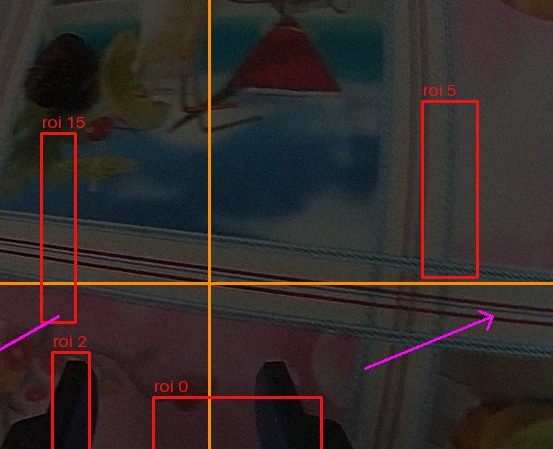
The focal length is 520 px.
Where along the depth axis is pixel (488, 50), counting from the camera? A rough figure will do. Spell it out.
Six inches
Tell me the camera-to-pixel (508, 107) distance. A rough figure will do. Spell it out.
Six inches
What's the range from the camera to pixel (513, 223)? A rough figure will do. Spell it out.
Six inches
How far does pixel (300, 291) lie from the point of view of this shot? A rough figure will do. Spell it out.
Six inches
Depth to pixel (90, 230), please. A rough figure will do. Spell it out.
Six inches
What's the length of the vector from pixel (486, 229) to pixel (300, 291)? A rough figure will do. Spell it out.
Two inches
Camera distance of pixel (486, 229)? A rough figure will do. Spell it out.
Six inches
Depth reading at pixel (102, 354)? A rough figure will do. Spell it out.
Six inches
